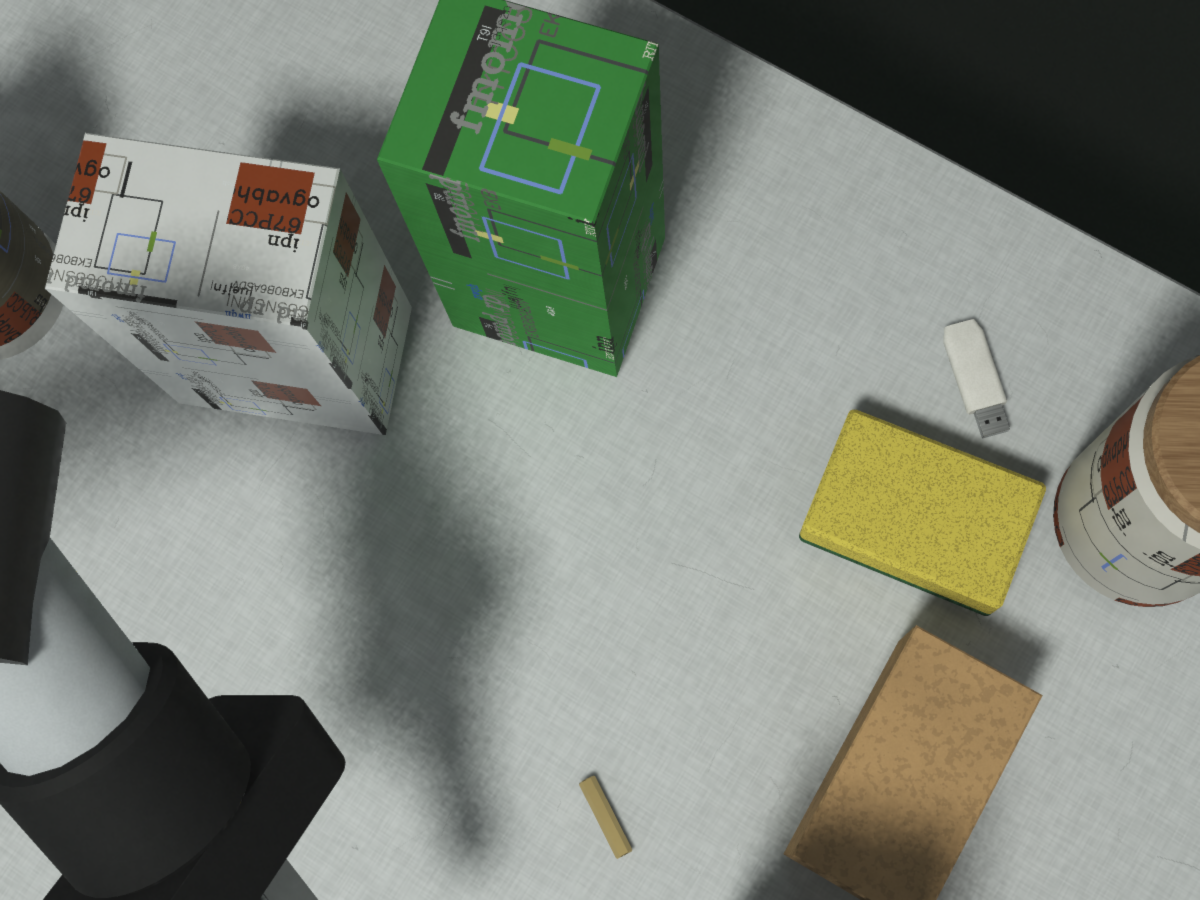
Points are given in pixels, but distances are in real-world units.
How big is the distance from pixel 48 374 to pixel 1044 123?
641 millimetres

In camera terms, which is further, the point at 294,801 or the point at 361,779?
the point at 361,779

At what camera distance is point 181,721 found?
45.6 cm

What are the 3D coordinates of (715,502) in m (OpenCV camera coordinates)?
(0.050, 0.023, 0.705)

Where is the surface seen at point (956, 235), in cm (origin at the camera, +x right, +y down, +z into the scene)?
(16.0, -9.6, 72.8)

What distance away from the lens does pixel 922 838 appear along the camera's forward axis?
61.3 centimetres

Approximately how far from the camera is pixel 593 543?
0.704m

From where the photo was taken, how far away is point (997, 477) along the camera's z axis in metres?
0.673

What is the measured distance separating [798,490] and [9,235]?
1.156 ft

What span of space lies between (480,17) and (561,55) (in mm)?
32

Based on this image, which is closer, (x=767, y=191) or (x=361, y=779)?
(x=361, y=779)

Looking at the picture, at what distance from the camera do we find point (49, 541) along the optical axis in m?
0.440

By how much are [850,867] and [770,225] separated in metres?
0.287

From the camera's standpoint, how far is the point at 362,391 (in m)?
0.664

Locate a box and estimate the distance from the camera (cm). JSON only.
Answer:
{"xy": [533, 176], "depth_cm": 54.4}

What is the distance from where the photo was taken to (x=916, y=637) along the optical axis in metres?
0.631

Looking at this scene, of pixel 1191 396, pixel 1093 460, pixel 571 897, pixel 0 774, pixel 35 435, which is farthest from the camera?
pixel 571 897

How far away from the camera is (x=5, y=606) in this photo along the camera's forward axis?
16.27 inches
